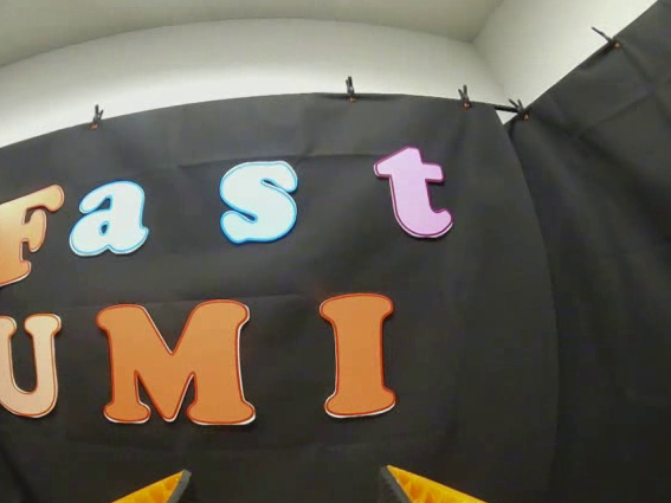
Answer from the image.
Query: Would you say the point at 533,148 or the point at 130,362 is farther from the camera?
Result: The point at 533,148 is further away.
Query: Depth reading at the point at 50,411 in cm?
Result: Depth: 63.5 cm.
Query: How far is the point at 340,413 from where the picture was taken in cm?
Result: I'd say 75.0 cm.
Query: Could you estimate how much farther the point at 340,51 is from the camera than the point at 427,427 in cm?
Result: 52.6 cm.
Query: What's the distance from my viewpoint to the point at 204,39 in cm?
Result: Looks like 126.5 cm.
